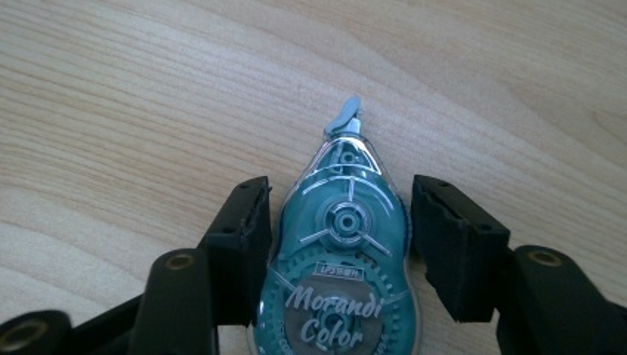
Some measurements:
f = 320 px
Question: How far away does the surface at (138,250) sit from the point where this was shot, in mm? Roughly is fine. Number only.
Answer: 108

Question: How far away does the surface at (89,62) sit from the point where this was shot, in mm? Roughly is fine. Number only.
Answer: 119

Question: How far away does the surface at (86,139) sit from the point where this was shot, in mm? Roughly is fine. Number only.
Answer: 115

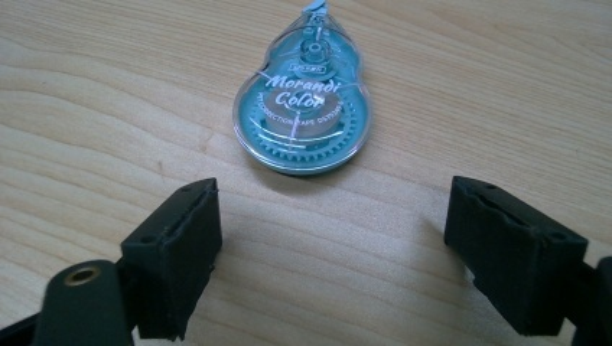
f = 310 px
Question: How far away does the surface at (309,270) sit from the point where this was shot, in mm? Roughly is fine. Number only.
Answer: 98

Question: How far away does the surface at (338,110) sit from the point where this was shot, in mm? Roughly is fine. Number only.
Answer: 110

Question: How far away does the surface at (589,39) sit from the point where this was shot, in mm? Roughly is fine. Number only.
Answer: 151

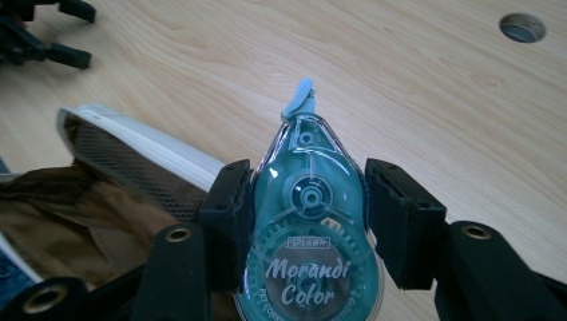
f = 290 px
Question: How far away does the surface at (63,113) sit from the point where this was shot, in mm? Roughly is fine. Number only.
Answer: 216

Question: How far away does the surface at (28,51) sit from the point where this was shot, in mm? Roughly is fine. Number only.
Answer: 314

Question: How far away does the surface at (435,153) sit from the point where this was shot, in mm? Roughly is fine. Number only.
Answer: 282

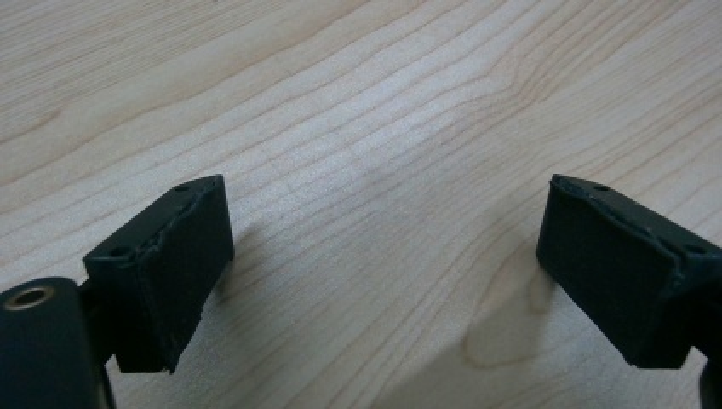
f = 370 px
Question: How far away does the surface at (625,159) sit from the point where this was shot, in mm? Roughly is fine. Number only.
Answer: 113

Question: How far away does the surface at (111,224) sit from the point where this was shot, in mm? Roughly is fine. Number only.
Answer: 102

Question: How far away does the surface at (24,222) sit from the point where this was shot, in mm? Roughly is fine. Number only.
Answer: 101

